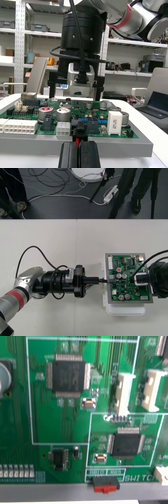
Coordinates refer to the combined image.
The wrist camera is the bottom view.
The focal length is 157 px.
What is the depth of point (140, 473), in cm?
6.4
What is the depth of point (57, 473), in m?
0.062
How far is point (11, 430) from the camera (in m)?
0.054
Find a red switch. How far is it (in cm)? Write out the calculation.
Pixel: (105, 484)
Endpoints: (93, 484), (119, 484)
Span in pixels = 119 - 93 = 26 px
Actual span: about 1.0 cm
Distance from the camera = focal length * actual span / span in pixels = 157 * 1.0 / 26 = 6.0 cm
